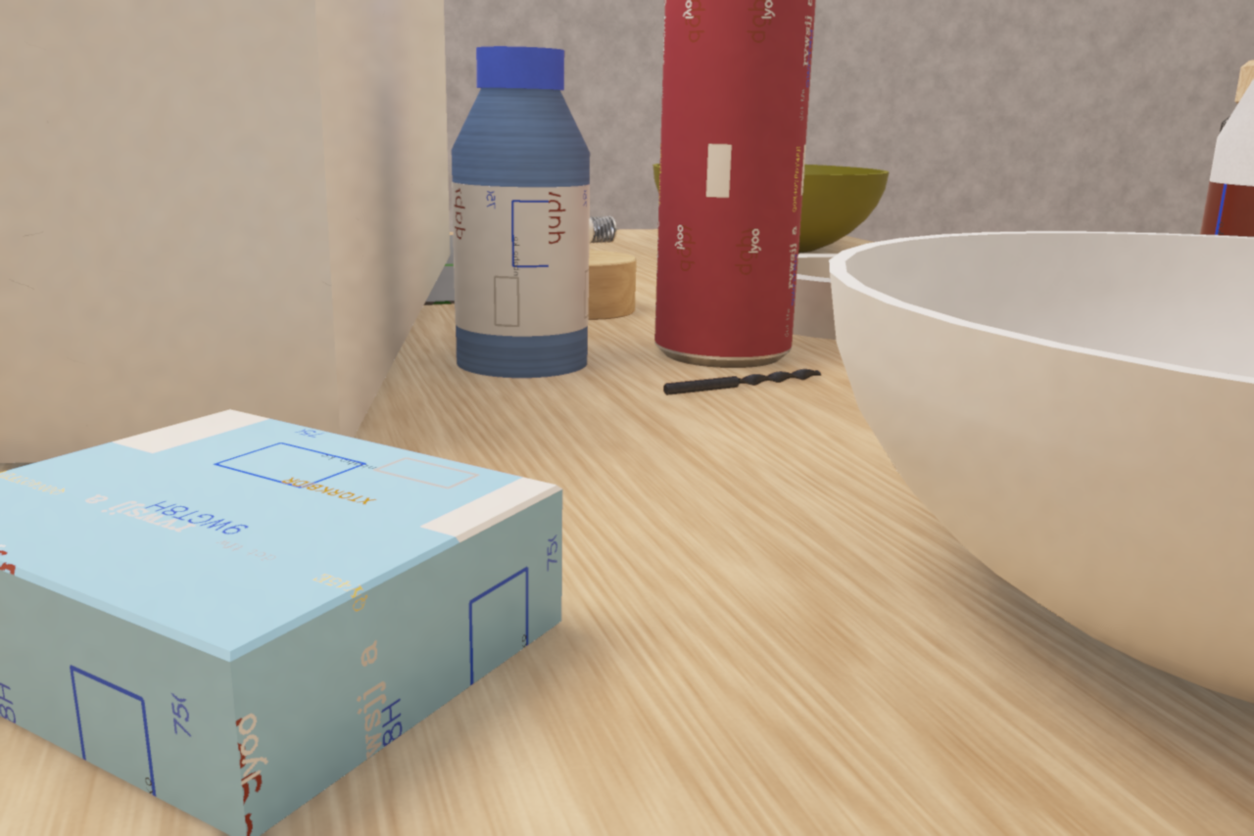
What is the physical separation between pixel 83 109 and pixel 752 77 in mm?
206

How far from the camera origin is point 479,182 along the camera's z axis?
346 millimetres

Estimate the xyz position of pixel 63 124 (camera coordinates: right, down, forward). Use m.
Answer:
(-0.130, -0.068, 0.240)

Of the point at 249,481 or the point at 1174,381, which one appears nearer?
the point at 1174,381

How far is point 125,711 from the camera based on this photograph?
5.39 inches

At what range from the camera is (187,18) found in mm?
236

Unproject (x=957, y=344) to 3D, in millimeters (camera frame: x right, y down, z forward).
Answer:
(46, -10, 144)

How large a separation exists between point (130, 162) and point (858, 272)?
0.169 meters

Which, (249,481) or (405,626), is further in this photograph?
(249,481)

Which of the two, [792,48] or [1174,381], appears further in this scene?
[792,48]

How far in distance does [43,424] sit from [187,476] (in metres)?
0.104

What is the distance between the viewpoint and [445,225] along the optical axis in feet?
2.011

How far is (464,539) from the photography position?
0.159 metres

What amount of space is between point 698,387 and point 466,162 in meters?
0.108

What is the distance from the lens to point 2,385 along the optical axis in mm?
255

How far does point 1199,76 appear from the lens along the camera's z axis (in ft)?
10.842

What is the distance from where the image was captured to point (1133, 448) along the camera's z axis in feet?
0.412
